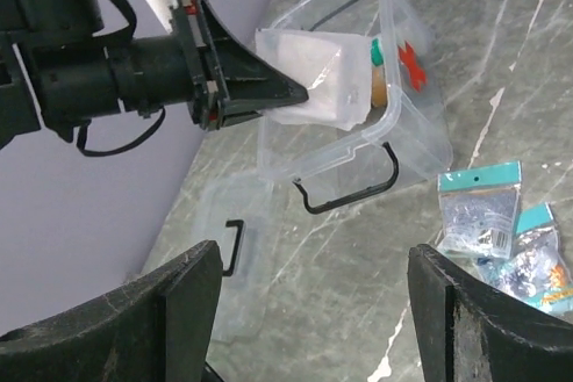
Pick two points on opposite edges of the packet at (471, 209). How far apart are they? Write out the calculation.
Physical size: about 6.8 cm
Edge pixels: (440, 209), (517, 210)
Apparent size = sqrt((517 - 440)^2 + (210 - 209)^2) = 77 px
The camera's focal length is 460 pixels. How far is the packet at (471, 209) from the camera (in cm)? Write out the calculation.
Depth = focal length * physical size / apparent size = 460 * 6.8 / 77 = 40.6 cm
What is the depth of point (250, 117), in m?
0.415
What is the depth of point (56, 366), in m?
0.061
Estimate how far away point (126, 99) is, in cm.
35.2
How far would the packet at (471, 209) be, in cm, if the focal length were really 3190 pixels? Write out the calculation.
Depth = focal length * physical size / apparent size = 3190 * 6.8 / 77 = 281.7 cm
